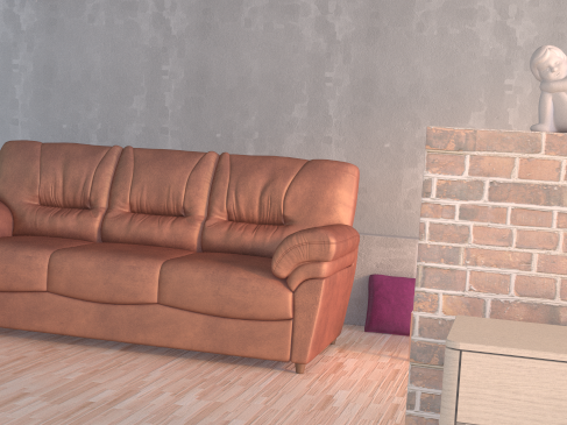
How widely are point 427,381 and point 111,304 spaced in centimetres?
251

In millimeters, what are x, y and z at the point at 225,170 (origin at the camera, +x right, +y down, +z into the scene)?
(-308, -221, 5436)

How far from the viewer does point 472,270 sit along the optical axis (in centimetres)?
253

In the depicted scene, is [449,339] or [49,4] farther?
[49,4]

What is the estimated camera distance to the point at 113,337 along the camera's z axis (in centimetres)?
478

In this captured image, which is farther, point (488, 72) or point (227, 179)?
point (488, 72)

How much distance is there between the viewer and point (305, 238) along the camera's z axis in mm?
4560

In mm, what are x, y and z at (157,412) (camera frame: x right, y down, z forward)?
(-459, 730, 3748)

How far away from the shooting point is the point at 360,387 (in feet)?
14.6

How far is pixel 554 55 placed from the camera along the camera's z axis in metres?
2.54

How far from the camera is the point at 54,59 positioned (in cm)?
667

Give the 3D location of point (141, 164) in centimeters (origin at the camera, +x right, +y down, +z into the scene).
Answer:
(-77, -26, 553)

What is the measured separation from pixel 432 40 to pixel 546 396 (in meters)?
4.32

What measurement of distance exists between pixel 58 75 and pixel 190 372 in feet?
9.53

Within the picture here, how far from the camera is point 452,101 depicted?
6.13 metres

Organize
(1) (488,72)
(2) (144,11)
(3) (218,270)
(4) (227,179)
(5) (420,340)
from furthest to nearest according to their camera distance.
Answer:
(2) (144,11) > (1) (488,72) > (4) (227,179) > (3) (218,270) > (5) (420,340)

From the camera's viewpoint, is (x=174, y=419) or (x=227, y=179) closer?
(x=174, y=419)

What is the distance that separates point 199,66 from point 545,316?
428cm

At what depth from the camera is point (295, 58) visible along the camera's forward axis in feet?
20.7

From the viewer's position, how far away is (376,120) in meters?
6.23

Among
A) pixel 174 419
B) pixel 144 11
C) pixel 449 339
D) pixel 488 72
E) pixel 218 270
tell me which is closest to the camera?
pixel 449 339

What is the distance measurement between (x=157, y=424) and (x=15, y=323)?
157 centimetres

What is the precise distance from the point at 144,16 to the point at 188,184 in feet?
5.25
